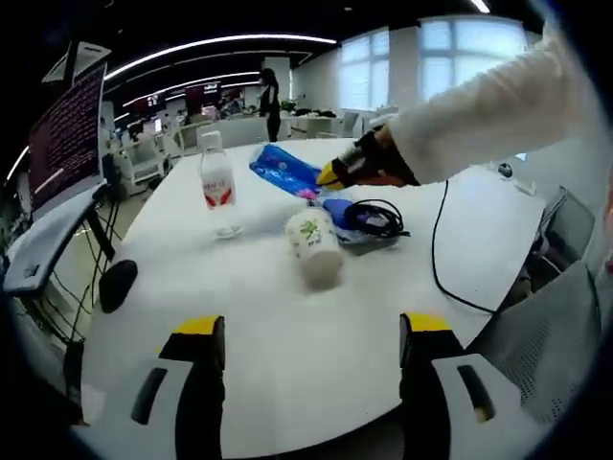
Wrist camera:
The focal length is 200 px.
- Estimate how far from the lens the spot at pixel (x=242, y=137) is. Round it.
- 109 cm
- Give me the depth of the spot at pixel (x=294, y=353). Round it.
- 18 cm
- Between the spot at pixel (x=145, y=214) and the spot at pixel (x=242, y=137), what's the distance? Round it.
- 86 cm
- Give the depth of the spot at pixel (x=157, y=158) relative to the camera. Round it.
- 188 cm
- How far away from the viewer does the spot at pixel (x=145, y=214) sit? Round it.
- 41 cm
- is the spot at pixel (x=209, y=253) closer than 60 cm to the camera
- yep
